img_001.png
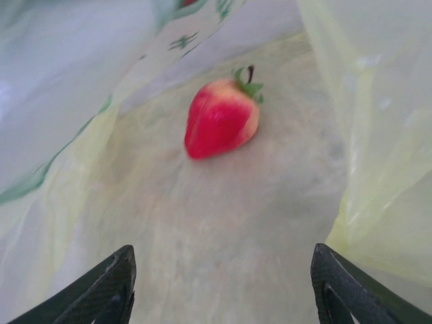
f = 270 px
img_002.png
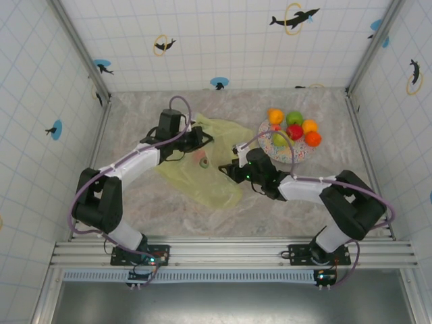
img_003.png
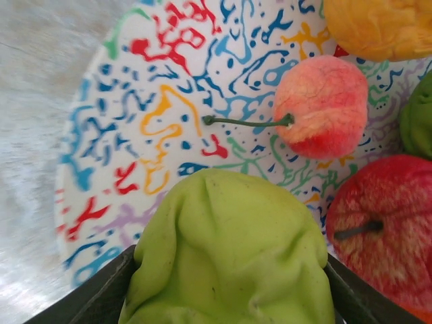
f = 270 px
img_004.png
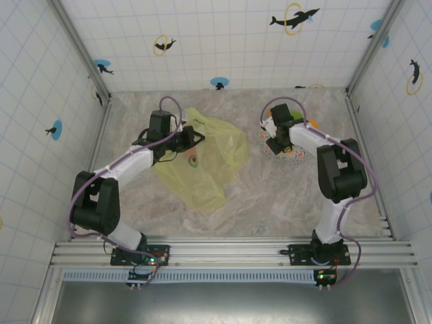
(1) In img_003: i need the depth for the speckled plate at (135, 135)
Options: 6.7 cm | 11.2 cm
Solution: 11.2 cm
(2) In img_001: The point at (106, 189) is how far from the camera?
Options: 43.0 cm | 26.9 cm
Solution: 26.9 cm
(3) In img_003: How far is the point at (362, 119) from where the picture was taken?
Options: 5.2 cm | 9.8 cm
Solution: 9.8 cm
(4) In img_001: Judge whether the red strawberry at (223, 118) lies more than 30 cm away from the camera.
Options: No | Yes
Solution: No
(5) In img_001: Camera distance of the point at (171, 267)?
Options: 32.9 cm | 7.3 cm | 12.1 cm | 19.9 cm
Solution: 19.9 cm
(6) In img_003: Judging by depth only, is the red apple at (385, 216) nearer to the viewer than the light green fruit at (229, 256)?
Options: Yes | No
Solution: No
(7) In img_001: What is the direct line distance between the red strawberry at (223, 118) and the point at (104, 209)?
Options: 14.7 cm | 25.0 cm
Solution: 14.7 cm
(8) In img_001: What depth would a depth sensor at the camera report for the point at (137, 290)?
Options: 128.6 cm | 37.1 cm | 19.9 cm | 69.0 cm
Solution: 19.9 cm
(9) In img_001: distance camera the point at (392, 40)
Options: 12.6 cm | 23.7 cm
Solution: 23.7 cm
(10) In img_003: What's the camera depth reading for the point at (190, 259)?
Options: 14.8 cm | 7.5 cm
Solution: 7.5 cm
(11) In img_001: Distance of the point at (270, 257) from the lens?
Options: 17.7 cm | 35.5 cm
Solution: 17.7 cm
